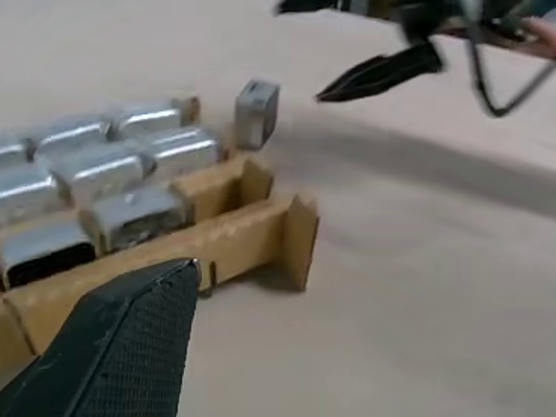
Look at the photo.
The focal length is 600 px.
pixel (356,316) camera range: 29.8 cm
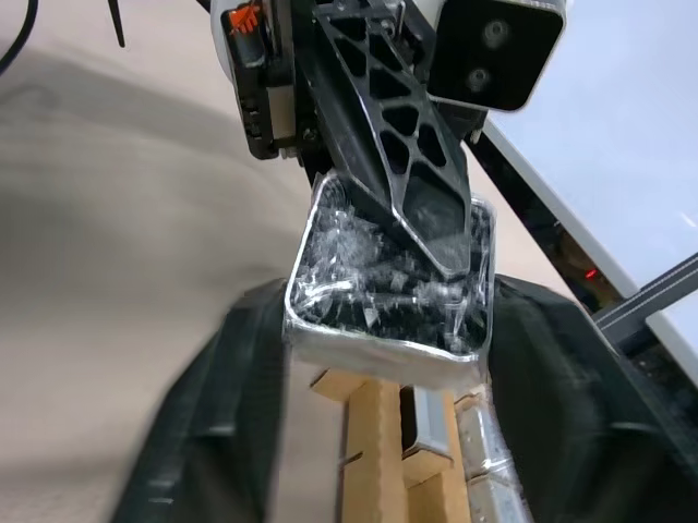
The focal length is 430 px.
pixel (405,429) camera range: 23.6 cm
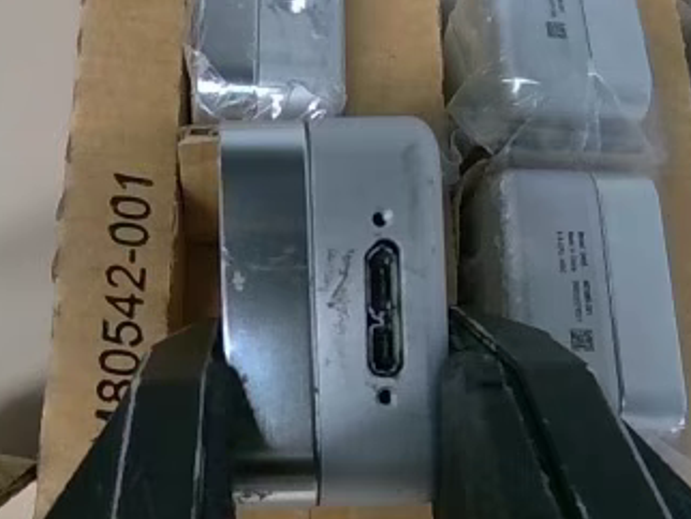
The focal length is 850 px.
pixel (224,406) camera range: 7.9 cm
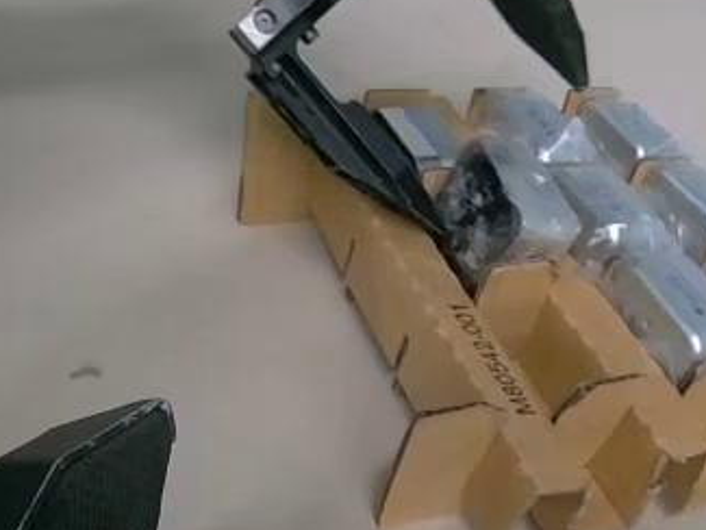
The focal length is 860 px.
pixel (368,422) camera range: 25.6 cm
